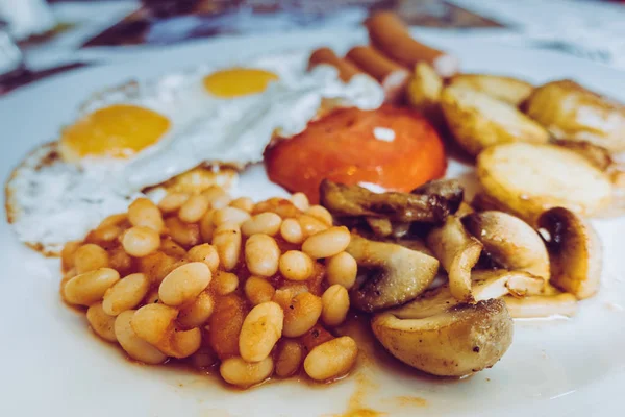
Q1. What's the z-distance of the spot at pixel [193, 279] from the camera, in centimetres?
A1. 13.8 centimetres

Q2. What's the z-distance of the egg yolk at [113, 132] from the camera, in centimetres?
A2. 20.9 centimetres

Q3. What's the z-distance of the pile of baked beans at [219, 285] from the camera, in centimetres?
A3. 14.6 centimetres

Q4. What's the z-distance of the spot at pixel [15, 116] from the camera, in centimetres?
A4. 23.5 centimetres

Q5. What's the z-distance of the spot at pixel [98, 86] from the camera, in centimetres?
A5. 26.2 centimetres

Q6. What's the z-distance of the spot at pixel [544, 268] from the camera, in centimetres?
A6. 15.3 centimetres

